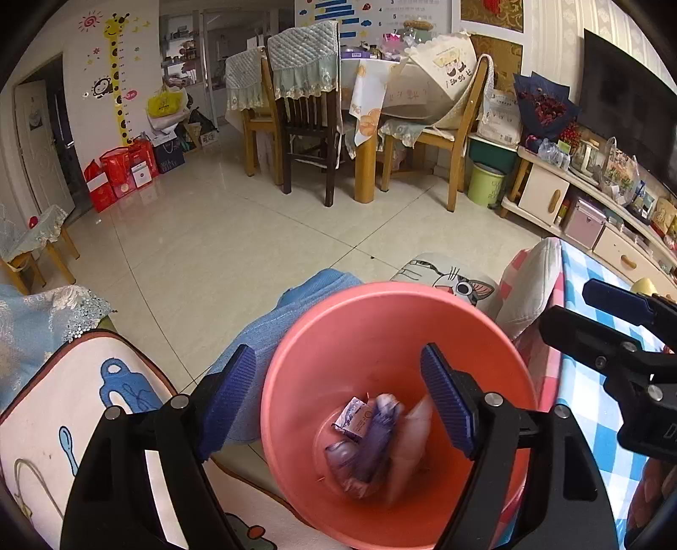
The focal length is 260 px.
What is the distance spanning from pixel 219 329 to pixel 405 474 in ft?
2.462

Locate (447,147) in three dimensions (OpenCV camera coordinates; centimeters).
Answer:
(54.6, -67.4, 112.2)

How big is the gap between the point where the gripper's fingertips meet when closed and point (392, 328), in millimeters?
139

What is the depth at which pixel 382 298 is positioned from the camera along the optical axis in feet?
0.762

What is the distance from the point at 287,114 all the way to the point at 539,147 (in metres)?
1.364

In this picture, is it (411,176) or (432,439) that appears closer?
(432,439)

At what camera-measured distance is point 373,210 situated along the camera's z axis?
4.353 ft

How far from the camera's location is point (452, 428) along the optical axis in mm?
71

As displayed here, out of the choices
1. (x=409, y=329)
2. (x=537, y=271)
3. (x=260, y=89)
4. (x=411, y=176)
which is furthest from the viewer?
(x=411, y=176)

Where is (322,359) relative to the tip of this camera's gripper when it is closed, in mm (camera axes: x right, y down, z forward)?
(-17, 42, 114)

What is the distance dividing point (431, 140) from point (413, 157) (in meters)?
0.605

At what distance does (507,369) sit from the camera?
185mm

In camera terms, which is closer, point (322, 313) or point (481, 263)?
point (322, 313)

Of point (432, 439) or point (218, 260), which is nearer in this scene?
point (432, 439)

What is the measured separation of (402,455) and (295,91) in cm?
127.2

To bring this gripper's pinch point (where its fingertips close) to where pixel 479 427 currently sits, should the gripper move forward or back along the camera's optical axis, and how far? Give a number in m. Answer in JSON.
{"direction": "back", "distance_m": 0.069}

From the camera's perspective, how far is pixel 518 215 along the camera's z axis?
1.378 meters

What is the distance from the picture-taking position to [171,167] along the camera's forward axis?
2.094 metres

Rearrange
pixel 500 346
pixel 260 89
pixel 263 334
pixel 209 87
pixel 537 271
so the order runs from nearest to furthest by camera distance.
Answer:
pixel 500 346
pixel 263 334
pixel 537 271
pixel 260 89
pixel 209 87

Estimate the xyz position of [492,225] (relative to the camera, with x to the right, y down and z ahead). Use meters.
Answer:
(0.858, -0.307, 1.271)

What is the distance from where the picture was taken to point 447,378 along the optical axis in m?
0.085

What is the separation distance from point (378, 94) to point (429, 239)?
72.4cm

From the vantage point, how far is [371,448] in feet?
0.838

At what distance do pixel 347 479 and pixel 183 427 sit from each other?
286 mm

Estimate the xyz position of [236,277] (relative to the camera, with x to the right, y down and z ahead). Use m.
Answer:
(-0.411, -0.009, 0.978)

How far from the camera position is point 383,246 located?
111.8cm

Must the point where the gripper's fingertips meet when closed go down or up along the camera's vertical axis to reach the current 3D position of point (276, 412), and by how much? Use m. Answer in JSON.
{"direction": "down", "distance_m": 0.061}
